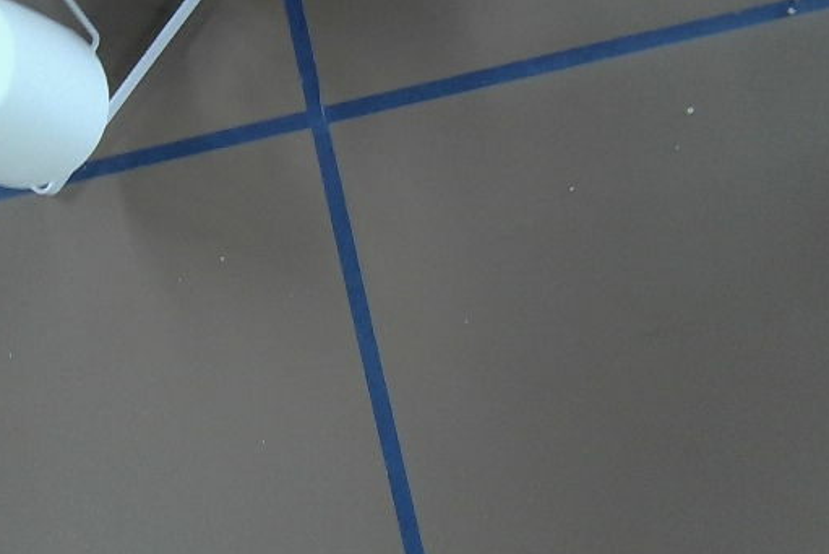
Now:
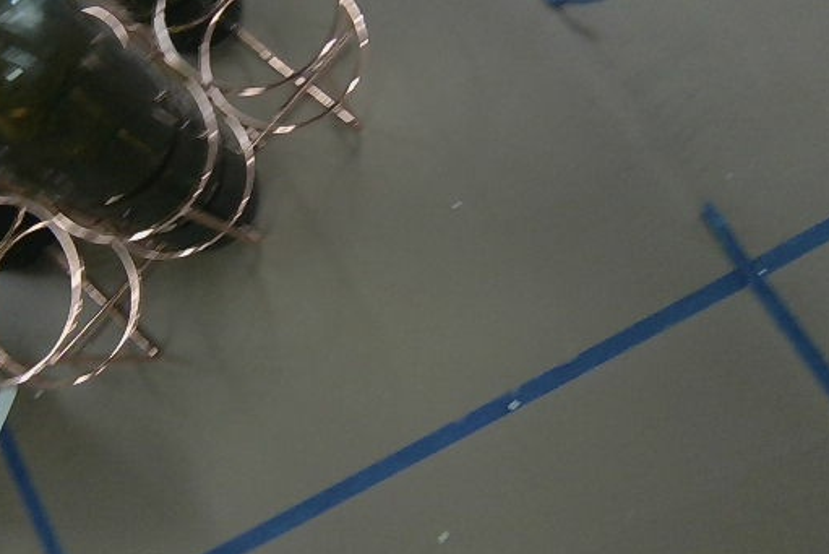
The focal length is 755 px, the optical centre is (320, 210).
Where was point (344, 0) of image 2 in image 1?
out of view
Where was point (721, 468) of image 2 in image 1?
out of view
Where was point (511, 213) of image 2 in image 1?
out of view
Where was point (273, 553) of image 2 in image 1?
[526, 85]
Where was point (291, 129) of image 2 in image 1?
out of view
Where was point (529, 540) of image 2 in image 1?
[767, 130]
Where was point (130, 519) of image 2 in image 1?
[391, 21]
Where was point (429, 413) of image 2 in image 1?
[710, 0]
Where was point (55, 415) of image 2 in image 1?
out of view
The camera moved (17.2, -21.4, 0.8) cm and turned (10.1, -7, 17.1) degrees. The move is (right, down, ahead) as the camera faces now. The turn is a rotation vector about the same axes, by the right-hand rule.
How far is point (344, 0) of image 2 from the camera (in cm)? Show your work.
In image 1: out of view, so can't triangulate
Depth by eye ≈ 44.5 cm
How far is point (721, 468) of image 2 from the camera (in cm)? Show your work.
In image 1: out of view, so can't triangulate
Depth by eye ≈ 36.3 cm
